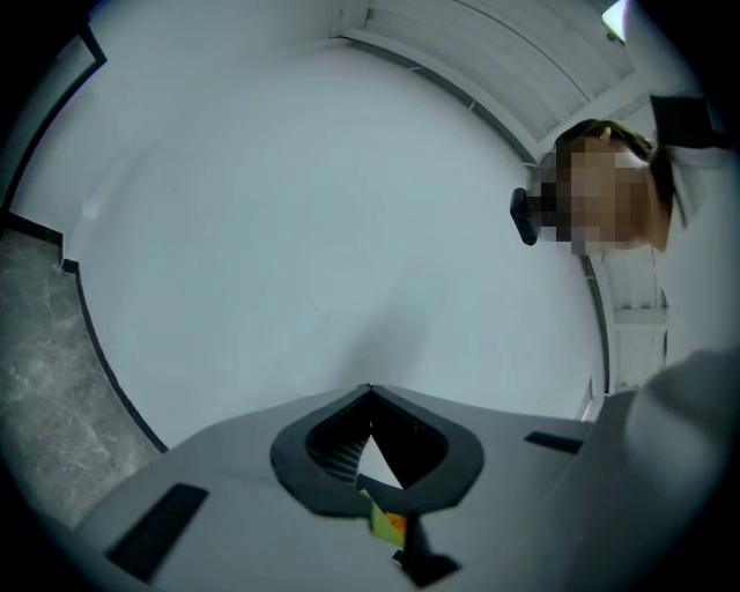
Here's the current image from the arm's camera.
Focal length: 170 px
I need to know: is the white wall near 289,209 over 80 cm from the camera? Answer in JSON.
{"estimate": false}
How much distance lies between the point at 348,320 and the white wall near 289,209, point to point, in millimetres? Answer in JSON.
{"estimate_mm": 411}
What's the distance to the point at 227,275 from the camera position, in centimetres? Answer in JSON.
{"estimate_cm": 45.0}
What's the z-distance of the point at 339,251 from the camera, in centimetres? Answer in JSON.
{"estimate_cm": 53.3}
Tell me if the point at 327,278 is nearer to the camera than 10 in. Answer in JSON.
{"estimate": false}
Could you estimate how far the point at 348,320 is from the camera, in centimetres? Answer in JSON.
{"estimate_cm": 52.3}
